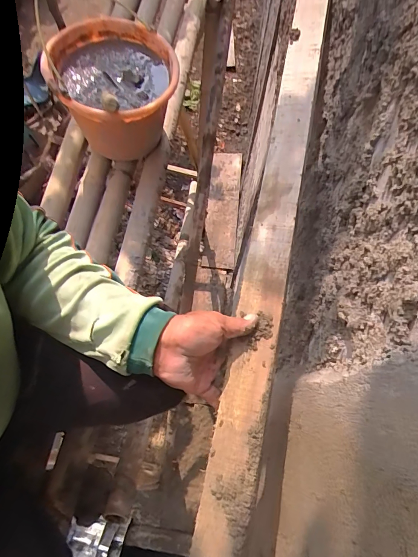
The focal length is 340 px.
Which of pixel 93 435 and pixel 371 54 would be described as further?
pixel 93 435

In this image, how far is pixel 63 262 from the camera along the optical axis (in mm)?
396

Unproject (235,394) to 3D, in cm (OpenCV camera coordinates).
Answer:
(3.1, 13.5, 40.0)

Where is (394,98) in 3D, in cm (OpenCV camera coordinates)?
(19.3, -18.7, 35.8)

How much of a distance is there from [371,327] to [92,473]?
0.749 m

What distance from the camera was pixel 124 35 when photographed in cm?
85.7

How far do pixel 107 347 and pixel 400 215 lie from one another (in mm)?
311

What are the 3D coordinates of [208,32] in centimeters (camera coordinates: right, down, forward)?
(-0.4, -101.7, 141.7)

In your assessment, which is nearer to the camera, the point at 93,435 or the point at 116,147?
the point at 93,435

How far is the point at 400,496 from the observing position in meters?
0.228

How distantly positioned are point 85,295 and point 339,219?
1.139 ft

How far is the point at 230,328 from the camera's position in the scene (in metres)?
0.393

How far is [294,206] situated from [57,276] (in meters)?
0.313

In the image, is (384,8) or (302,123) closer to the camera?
(384,8)

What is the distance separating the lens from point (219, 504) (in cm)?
36.0

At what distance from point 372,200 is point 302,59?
331 millimetres

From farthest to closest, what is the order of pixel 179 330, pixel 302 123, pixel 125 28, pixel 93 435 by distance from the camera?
pixel 125 28
pixel 93 435
pixel 302 123
pixel 179 330

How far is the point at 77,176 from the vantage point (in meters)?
0.937

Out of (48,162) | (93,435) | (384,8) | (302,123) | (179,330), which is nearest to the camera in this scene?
(179,330)

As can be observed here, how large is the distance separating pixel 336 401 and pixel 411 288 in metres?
0.152

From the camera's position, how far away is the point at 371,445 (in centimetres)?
27.3

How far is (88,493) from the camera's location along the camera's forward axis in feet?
2.493

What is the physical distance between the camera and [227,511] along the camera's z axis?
35.4 cm
